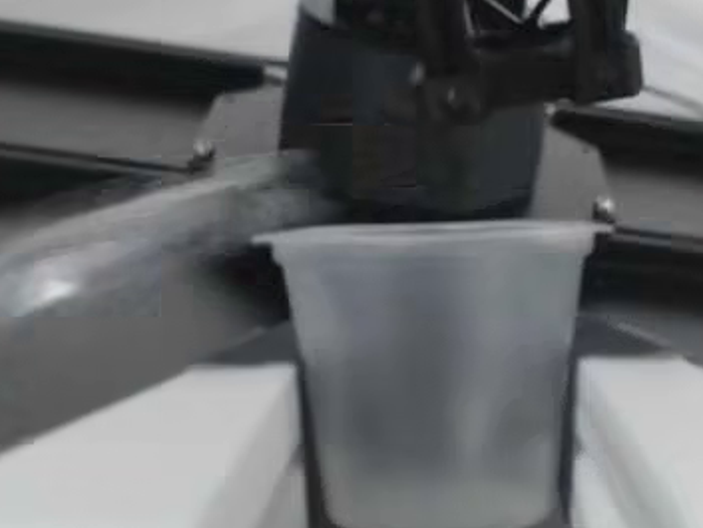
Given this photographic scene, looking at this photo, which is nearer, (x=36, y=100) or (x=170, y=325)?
(x=170, y=325)

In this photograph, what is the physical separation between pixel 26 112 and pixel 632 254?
308mm

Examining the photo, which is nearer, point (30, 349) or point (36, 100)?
point (30, 349)

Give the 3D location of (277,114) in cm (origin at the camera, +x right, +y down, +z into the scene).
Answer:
(-3.5, -7.2, 61.9)

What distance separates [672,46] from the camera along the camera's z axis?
79.4cm

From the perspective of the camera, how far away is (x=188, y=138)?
646 millimetres

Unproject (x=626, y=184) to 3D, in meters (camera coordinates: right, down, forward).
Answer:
(0.145, -0.042, 0.665)

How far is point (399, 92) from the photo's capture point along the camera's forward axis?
0.523 metres

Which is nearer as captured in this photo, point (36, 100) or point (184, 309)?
point (184, 309)

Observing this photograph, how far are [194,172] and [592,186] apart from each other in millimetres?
184

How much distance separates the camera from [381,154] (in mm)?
531

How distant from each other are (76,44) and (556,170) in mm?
278

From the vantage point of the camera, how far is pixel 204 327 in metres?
0.502

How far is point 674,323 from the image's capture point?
21.06 inches

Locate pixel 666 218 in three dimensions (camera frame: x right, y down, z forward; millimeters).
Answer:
(158, -23, 631)

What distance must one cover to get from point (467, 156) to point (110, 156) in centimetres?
16.2

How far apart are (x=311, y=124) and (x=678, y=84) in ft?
1.131

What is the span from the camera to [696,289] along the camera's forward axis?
56.7 centimetres

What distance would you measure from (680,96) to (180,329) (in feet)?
1.402

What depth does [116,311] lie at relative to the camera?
0.507 metres

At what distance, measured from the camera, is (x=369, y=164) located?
534mm
